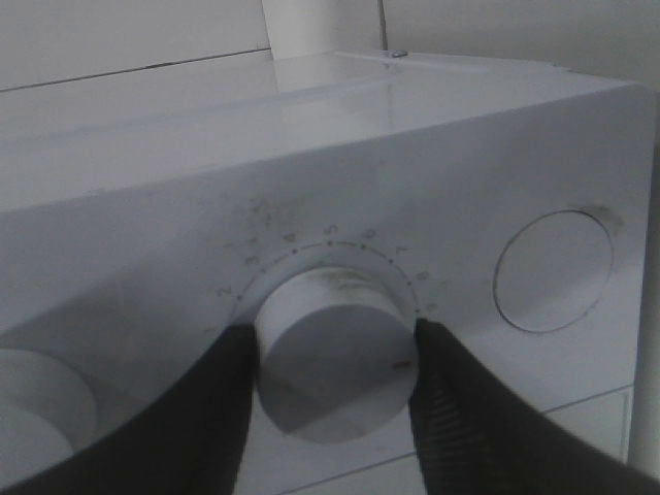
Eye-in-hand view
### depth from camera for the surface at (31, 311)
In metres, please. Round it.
Its depth is about 0.11 metres.

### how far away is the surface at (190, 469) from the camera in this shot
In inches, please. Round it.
Approximately 3 inches.

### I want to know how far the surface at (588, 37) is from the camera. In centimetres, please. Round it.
Roughly 17 centimetres from the viewpoint.

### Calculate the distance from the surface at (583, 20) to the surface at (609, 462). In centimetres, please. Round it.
About 15 centimetres apart.

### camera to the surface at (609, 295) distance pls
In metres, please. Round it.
The surface at (609, 295) sits about 0.15 metres away.

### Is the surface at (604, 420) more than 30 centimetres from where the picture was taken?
No.

